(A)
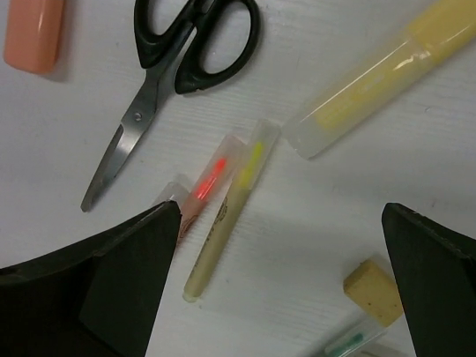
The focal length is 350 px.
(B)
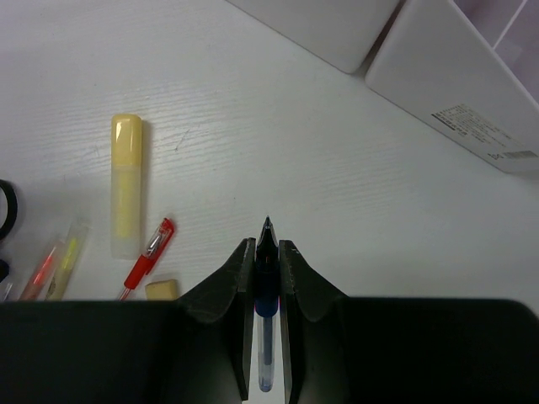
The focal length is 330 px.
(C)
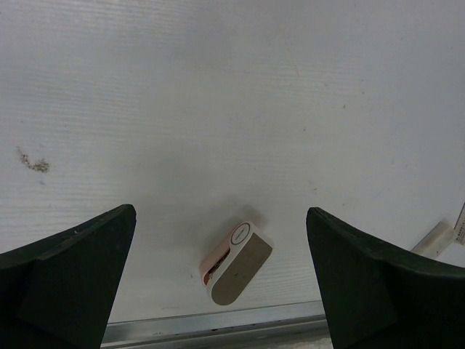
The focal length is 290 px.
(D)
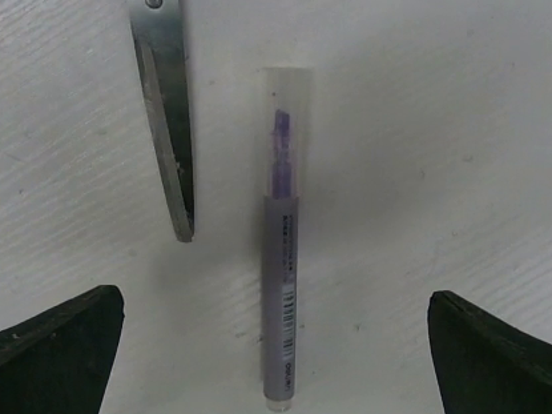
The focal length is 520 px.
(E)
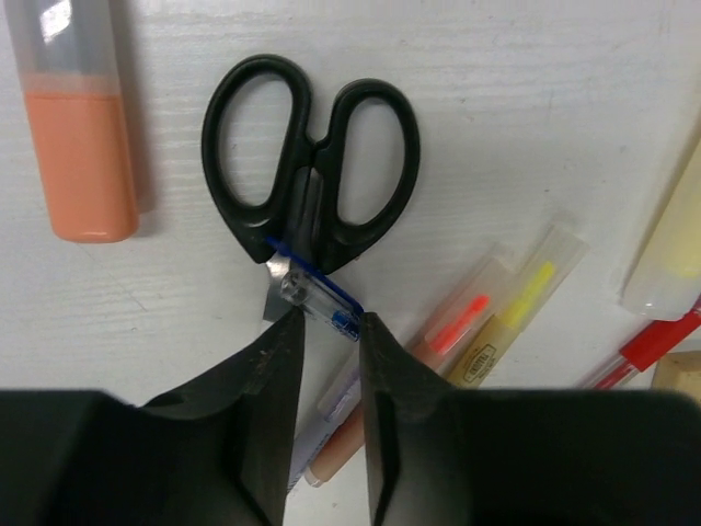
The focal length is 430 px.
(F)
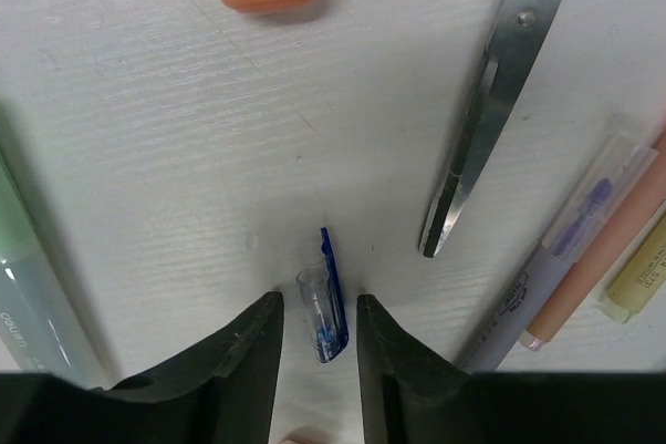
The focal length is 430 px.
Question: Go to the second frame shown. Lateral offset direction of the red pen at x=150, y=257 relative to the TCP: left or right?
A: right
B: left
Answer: B

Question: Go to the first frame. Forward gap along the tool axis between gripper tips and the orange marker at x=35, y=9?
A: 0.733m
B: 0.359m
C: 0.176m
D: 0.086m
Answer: D

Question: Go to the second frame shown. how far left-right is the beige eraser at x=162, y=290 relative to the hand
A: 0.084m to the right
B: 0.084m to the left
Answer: B

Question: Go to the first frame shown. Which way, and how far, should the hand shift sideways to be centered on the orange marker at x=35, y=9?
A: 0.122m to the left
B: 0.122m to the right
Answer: A

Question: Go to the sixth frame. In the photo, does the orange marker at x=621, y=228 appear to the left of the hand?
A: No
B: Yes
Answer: A

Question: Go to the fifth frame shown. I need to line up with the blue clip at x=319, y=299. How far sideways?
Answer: 0.004m to the left

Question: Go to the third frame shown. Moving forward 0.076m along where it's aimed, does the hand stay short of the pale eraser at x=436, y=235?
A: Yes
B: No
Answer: B

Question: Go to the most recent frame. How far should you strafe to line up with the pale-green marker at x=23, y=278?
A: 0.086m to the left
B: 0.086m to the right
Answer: A

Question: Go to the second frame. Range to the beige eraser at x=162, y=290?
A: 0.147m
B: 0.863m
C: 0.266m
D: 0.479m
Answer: C

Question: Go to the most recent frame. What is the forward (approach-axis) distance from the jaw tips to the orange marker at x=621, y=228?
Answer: 0.006m

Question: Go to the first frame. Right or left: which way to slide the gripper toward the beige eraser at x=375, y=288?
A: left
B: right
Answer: B

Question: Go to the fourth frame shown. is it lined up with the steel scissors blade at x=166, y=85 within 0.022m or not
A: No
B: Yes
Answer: A

